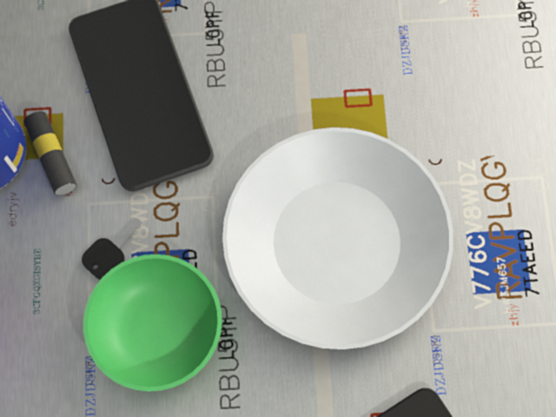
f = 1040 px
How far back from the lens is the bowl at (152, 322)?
75.6 centimeters.

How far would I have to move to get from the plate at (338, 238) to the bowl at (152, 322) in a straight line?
15.1 centimeters.

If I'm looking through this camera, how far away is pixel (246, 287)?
74.5 centimeters.

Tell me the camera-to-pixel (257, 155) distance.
79.8 centimeters.

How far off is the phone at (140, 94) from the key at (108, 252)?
12.7 centimeters.

